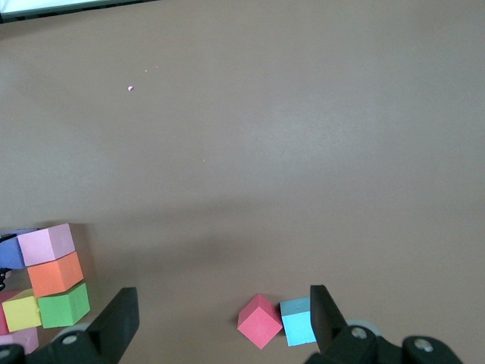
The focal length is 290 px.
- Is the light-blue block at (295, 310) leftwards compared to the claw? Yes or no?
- No.
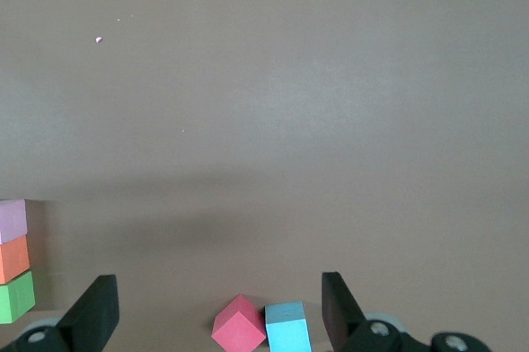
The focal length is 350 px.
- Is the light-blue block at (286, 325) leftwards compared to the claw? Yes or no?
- No.
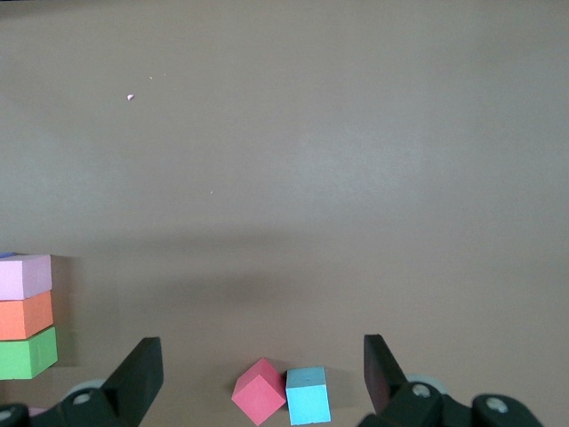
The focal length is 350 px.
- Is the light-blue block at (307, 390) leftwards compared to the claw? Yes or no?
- No.
